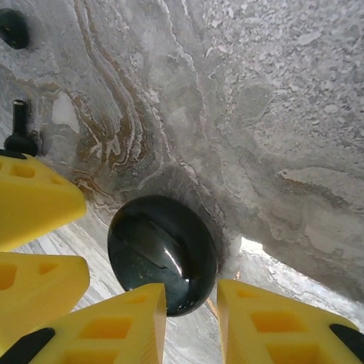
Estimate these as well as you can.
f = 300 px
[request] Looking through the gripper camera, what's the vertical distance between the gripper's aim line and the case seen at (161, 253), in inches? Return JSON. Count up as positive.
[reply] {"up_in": 0.2}
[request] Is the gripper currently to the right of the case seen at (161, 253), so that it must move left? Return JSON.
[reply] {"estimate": true}
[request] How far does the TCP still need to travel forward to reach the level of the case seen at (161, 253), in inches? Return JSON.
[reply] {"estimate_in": 0.6}
